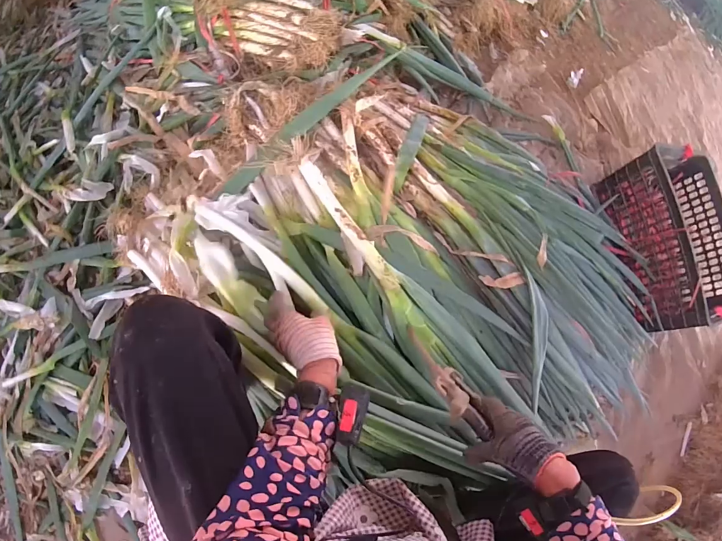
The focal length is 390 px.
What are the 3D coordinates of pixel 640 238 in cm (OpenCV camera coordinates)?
(81.5, -11.7, 92.0)

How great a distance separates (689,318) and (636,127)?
0.893 m

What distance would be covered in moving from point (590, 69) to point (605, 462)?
1.462 meters

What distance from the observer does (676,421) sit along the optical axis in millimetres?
922

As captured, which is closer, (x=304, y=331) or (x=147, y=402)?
(x=147, y=402)

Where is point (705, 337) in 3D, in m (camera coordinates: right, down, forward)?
(1.299, 0.218, 1.017)

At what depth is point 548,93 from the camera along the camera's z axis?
3.614 ft

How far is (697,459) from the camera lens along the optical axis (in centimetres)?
82.5

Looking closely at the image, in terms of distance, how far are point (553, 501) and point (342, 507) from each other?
25.8cm

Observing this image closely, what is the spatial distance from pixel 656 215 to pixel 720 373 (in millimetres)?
821

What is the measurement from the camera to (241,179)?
0.650 meters

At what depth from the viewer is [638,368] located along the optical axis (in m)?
0.921

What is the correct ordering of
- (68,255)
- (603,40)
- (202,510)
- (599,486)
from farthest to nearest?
(603,40)
(68,255)
(599,486)
(202,510)

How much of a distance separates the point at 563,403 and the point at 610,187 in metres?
0.678

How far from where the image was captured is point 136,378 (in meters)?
0.288

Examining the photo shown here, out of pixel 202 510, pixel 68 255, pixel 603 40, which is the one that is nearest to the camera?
pixel 202 510

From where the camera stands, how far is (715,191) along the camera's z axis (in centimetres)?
80.5

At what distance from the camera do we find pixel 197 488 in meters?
0.285

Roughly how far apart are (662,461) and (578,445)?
20.36 inches

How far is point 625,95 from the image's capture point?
1.242 m

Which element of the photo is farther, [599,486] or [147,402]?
[599,486]

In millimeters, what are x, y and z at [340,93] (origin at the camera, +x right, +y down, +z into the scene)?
(-44, -339, 686)

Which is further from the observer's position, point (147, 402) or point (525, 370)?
point (525, 370)
